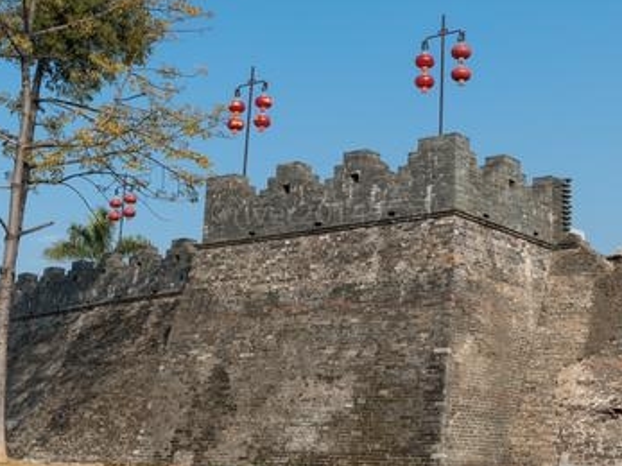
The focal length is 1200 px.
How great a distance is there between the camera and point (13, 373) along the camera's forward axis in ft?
105

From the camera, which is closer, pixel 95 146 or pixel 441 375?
pixel 441 375

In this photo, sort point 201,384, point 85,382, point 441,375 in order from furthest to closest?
point 85,382 → point 201,384 → point 441,375

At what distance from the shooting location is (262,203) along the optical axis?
25285 mm

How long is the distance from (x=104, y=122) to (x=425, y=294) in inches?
332

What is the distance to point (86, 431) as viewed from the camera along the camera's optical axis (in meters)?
27.3

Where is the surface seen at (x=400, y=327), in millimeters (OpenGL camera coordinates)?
(1635, -1715, -21934)

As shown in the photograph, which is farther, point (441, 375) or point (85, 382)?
point (85, 382)

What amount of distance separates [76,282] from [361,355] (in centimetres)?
1274

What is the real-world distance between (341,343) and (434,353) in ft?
7.07

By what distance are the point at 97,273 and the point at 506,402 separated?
13775 mm

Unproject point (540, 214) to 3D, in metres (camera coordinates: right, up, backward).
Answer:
(4.70, 0.39, -24.56)

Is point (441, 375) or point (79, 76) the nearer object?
point (441, 375)

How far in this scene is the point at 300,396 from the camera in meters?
22.7

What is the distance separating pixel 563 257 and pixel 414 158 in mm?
4000

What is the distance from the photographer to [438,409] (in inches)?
811

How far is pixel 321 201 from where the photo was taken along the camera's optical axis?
24225 mm

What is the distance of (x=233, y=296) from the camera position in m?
25.1

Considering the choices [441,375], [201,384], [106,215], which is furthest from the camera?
[106,215]

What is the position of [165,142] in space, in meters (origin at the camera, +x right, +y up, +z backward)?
(-3.23, 2.01, -26.73)

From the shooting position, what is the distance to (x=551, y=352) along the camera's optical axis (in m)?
22.9

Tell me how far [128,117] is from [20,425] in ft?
27.6

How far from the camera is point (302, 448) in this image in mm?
21984
